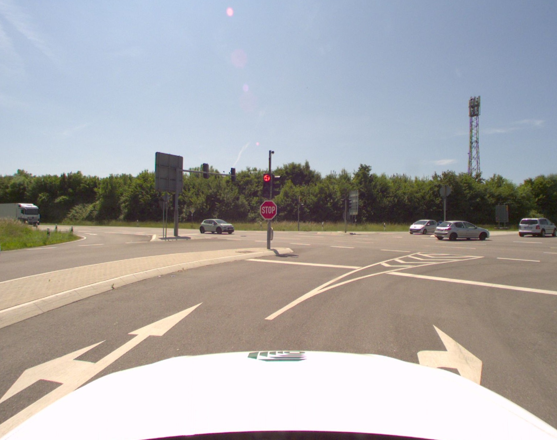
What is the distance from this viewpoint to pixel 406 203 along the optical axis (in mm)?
61082

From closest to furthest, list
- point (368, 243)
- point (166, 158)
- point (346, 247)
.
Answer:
point (346, 247)
point (368, 243)
point (166, 158)

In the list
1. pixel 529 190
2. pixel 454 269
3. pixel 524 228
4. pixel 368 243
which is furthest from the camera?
pixel 529 190

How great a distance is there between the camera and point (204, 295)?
7.06m

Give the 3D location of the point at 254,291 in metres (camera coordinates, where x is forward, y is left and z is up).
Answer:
(7.65, 0.54, -1.54)

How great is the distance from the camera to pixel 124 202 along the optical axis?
2791 inches

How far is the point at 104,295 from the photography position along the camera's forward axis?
7.02 meters

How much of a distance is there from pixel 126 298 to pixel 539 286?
944cm

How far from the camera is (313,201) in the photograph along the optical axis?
58.9m

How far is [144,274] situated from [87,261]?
487cm

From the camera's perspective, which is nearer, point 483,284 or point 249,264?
point 483,284

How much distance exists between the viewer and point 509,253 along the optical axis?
1681 cm

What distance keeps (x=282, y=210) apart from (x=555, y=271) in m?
50.3

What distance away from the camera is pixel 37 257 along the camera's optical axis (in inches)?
527

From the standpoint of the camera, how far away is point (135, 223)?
60168mm

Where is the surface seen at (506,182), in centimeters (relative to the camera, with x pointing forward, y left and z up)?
(6966, -4455, 730)

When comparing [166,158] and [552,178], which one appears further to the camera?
[552,178]

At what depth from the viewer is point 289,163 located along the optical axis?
230 feet

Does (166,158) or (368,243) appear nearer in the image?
(368,243)

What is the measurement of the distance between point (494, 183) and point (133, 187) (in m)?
67.6

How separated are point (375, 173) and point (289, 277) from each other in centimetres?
6022

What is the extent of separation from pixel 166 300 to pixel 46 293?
7.05ft

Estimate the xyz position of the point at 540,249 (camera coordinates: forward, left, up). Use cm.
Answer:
(1894, -1386, -155)
